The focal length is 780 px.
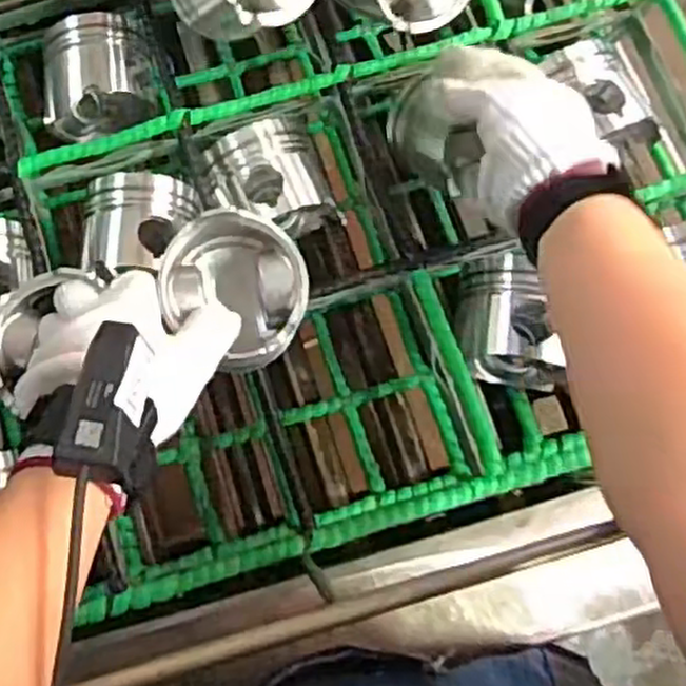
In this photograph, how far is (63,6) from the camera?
61.2 centimetres

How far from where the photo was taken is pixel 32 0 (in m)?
0.597

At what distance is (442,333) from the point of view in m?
0.585

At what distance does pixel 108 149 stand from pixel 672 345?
388 millimetres

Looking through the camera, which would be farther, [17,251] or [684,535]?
[17,251]

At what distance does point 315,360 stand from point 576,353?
0.280 meters

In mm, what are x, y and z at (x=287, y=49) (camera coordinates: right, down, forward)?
(-49, -264, 673)

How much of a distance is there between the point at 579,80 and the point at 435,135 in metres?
0.152

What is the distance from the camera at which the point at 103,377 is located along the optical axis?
0.353m

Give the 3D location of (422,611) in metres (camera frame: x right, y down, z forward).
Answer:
(0.047, 0.181, 0.615)

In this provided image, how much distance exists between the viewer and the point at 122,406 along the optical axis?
0.350m

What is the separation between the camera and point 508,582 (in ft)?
2.096

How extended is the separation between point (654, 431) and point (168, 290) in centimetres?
26.3

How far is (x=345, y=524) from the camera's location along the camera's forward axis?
25.68 inches

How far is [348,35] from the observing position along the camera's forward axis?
68.6cm

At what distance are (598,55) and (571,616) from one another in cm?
41.8

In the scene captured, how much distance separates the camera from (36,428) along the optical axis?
381mm

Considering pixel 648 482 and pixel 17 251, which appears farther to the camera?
pixel 17 251

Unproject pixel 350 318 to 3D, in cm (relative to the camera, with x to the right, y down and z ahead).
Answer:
(0.2, -2.4, 68.4)

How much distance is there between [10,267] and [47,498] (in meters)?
0.249
